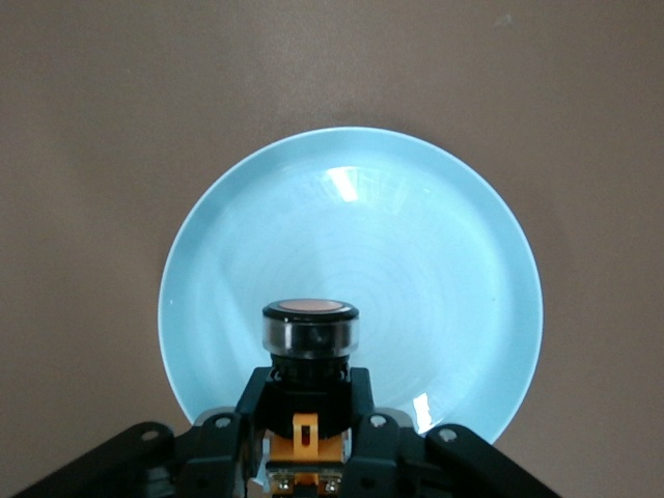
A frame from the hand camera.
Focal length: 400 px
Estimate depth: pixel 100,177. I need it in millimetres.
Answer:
Approx. 205 mm.
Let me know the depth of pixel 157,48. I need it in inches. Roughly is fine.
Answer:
Approx. 8 in.
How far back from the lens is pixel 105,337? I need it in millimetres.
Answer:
Approx. 211 mm.
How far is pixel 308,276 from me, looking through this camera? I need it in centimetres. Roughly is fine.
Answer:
Approx. 21 cm.
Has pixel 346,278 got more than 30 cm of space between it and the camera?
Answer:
No.
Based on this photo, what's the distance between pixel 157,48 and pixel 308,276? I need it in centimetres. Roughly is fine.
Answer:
Approx. 14 cm.
